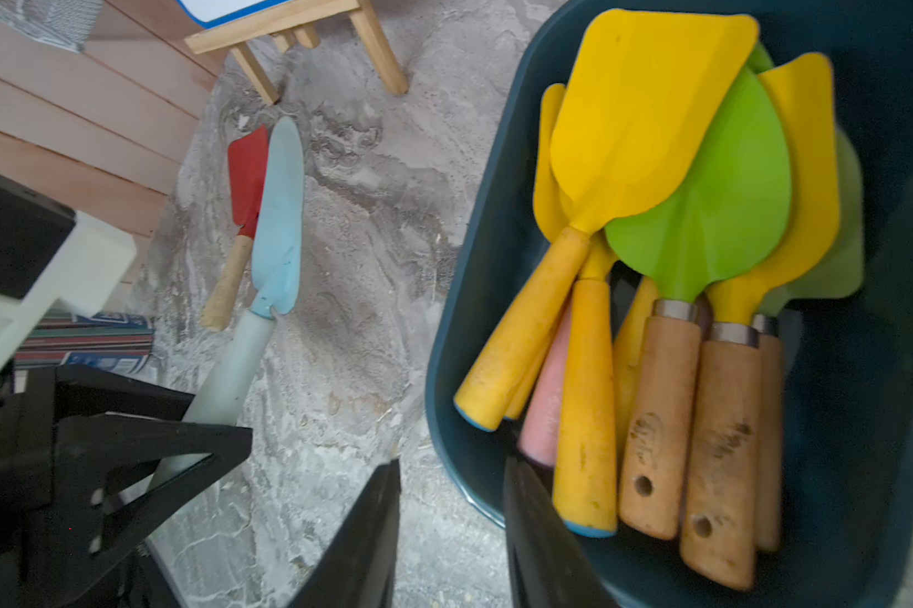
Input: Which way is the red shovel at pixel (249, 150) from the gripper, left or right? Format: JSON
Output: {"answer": "left"}
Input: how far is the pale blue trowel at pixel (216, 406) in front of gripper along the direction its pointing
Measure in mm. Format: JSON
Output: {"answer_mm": 77}
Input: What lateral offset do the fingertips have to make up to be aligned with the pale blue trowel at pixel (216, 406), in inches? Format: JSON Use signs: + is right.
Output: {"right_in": -4.8}
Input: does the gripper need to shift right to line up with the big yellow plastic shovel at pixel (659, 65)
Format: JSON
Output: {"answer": true}
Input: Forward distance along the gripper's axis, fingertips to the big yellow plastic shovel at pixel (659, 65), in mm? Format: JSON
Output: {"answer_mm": 128}
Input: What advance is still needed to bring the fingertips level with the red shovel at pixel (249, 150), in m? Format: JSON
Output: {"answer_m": 0.340}
